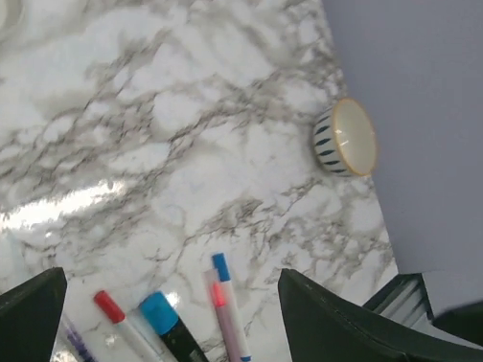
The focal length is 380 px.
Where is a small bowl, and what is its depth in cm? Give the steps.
Location: (351, 146)
Edge pixels: (336, 104), (352, 176)
Apparent span = sqrt((352 - 336)^2 + (176 - 104)^2) = 74 px
Actual span: about 10.6 cm
Depth = focal length * actual span / apparent span = 380 * 10.6 / 74 = 54.4 cm
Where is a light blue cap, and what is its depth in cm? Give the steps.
Location: (157, 308)
Edge pixels: (147, 296), (170, 328)
Apparent span = sqrt((170 - 147)^2 + (328 - 296)^2) = 39 px
Actual span: about 3.6 cm
Depth = focal length * actual span / apparent span = 380 * 3.6 / 39 = 35.1 cm
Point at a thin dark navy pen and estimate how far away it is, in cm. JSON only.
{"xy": [74, 337], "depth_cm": 30.1}
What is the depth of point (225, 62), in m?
0.465
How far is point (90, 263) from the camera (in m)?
0.327
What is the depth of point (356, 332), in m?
0.084
